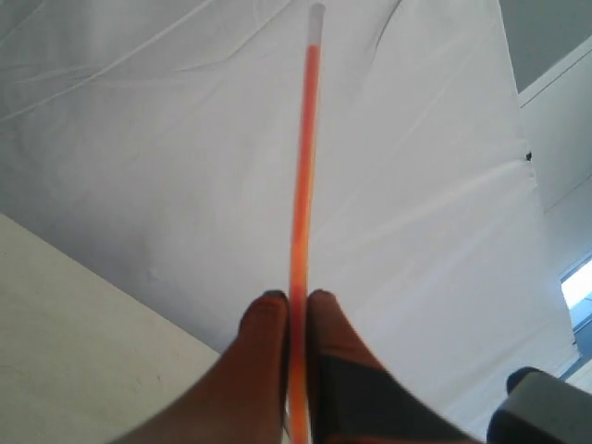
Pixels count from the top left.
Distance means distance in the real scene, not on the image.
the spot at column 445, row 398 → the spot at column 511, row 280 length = 27.7 cm
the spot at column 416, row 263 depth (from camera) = 77.2 cm
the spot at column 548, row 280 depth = 92.0 cm
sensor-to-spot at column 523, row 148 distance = 77.0 cm
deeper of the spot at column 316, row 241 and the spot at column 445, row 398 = the spot at column 445, row 398
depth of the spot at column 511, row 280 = 87.8 cm
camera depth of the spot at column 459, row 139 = 71.1 cm
